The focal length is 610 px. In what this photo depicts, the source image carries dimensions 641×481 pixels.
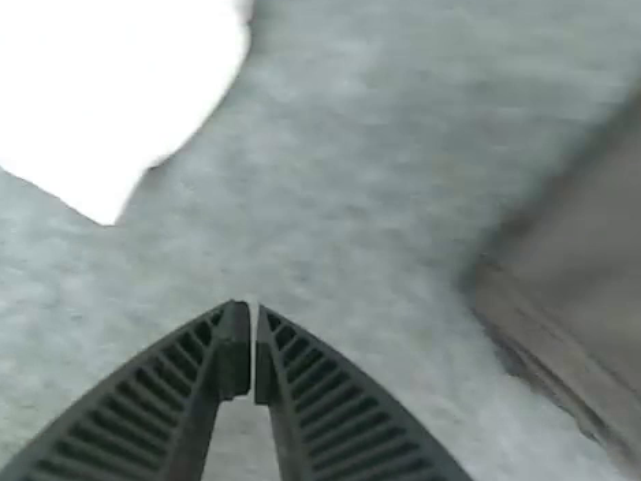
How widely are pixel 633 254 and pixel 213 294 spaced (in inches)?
7.04

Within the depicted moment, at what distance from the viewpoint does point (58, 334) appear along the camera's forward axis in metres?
0.245

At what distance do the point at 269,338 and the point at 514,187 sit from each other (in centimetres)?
18.4

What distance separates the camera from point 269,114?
248 mm

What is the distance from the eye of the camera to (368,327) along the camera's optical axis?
26.9 centimetres

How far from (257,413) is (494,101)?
0.547 ft

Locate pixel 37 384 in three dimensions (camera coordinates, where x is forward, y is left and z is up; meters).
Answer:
(0.246, 0.114, -0.058)

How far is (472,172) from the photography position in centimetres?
26.8

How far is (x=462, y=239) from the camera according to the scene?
27.1cm

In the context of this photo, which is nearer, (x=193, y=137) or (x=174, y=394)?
(x=174, y=394)

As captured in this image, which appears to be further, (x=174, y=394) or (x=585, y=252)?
(x=585, y=252)

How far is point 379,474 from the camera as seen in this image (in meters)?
0.087

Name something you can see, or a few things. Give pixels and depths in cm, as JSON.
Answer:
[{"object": "dark folded cloth", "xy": [621, 289], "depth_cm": 27.0}]

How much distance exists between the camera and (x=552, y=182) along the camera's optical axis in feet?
0.894

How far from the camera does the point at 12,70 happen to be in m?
0.228

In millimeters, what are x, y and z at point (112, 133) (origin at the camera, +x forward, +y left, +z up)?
(238, 82, 42)

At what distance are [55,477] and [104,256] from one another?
0.565ft
